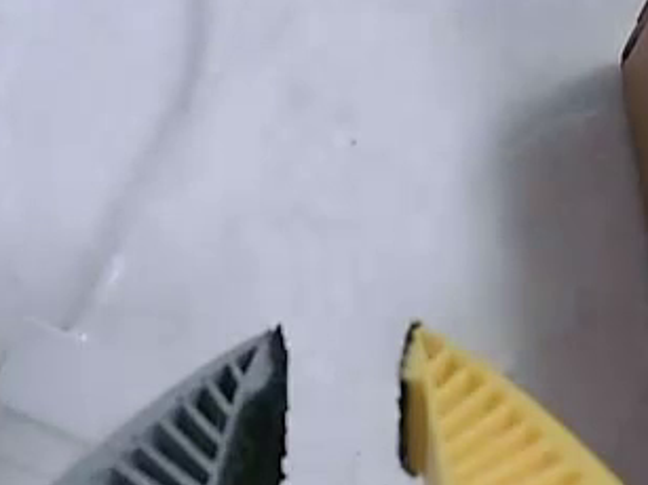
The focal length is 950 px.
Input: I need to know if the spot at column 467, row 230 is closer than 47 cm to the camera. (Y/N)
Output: Y.
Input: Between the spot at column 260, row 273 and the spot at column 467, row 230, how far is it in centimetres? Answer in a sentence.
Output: They're about 4.7 cm apart.
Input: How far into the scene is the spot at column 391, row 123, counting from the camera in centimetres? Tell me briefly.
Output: Approximately 22.1 cm.
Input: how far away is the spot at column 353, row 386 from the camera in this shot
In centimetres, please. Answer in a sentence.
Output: The depth is 20.1 cm.
